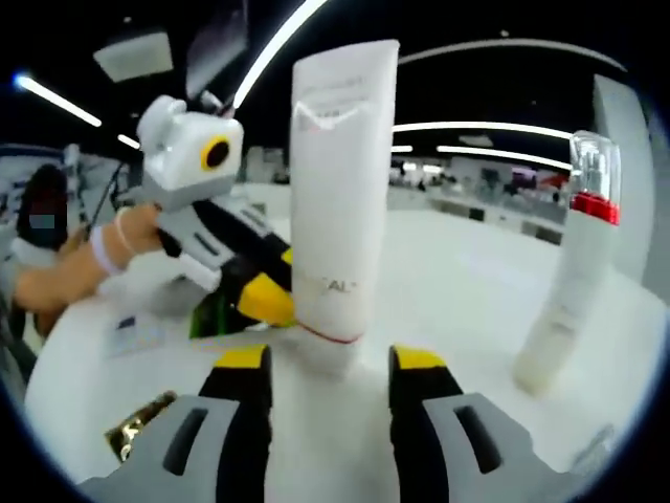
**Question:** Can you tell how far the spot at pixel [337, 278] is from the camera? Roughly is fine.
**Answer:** 4 in

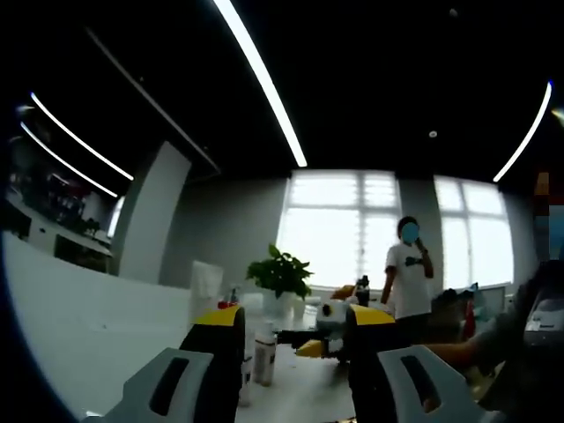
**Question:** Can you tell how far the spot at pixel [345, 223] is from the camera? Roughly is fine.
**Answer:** 98 in

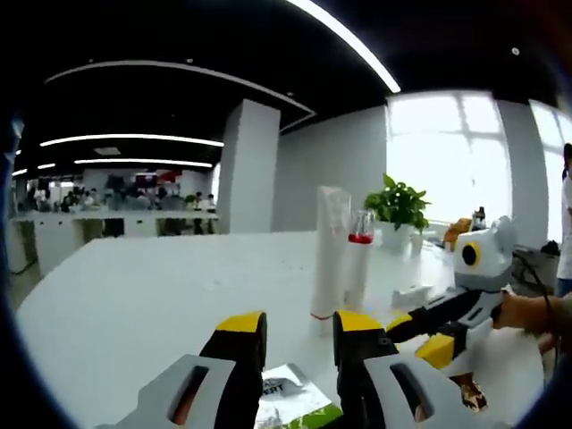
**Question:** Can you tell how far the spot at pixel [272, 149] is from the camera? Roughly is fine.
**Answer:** 112 in

